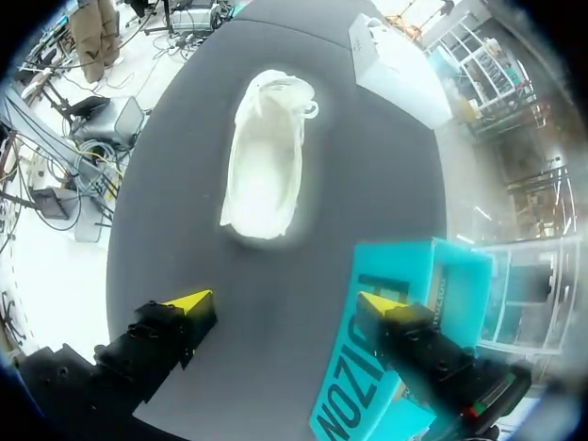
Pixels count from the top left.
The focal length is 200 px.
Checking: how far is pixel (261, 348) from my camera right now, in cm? 25.9 cm, roughly.
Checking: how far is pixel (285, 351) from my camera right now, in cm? 26.8 cm, roughly.
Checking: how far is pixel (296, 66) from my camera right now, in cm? 34.8 cm, roughly.
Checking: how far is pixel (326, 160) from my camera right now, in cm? 32.9 cm, roughly.
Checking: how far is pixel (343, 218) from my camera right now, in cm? 32.4 cm, roughly.
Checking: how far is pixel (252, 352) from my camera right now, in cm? 25.4 cm, roughly.
